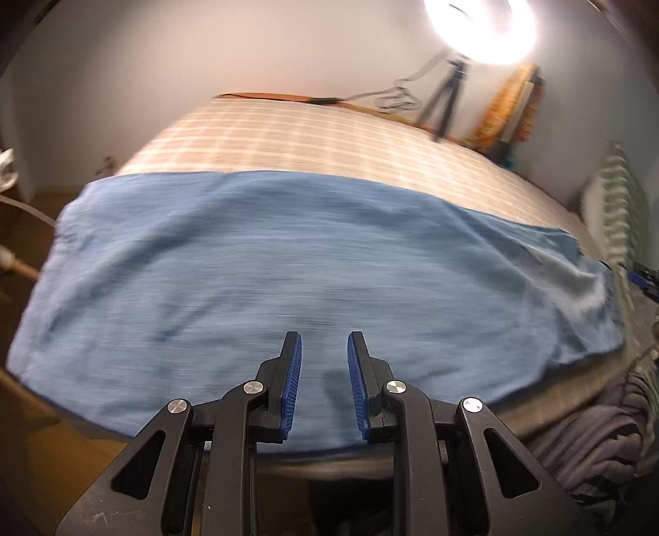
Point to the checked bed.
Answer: (313, 136)
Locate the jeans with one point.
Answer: (313, 264)
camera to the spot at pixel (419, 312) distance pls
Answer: 17.1 centimetres
